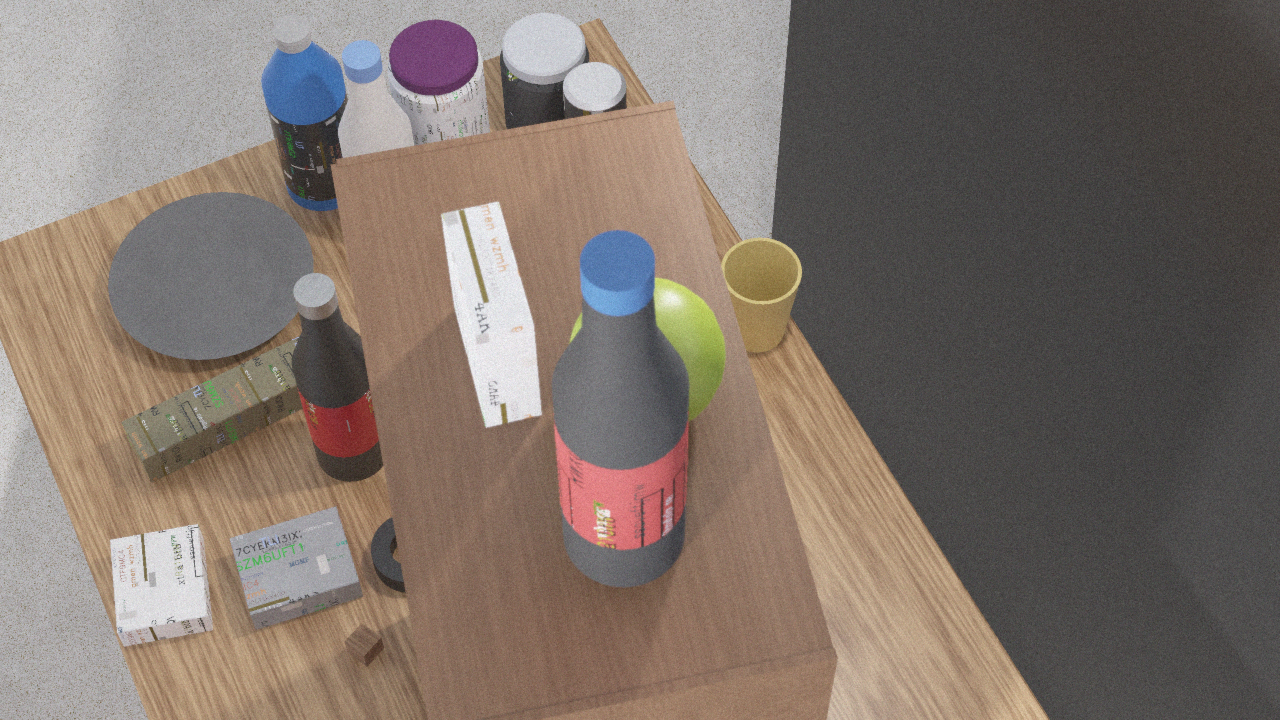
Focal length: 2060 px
The segment joining the point at (672, 530) and the bottle at (621, 422) has a length of 0.1 m.
In this image, the depth of the bottle at (621, 422) is roughly 0.9 m.
Seen from the camera, the jar at (538, 67) lies at a depth of 1.8 m.
A straight line from the cup at (761, 281) to the jar at (538, 67) would be 0.3 m long.
Seen from the camera, of the point at (593, 427) and the point at (271, 293) the further one is the point at (271, 293).
From the viewpoint of this photo, the cup at (761, 281) is 1.7 m away.
The nearer to the camera, of the point at (522, 535) and the point at (525, 68), is the point at (522, 535).
